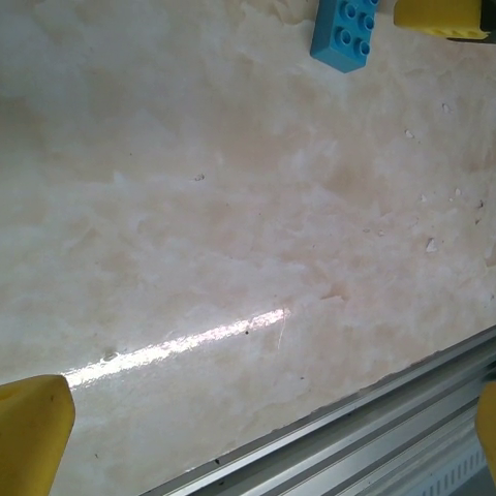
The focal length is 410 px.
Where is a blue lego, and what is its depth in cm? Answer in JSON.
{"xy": [344, 21], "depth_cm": 24.6}
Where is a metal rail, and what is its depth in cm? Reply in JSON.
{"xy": [351, 448], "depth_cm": 32.9}
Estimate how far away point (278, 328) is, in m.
0.272
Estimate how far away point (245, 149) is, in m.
0.243
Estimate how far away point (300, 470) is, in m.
0.302
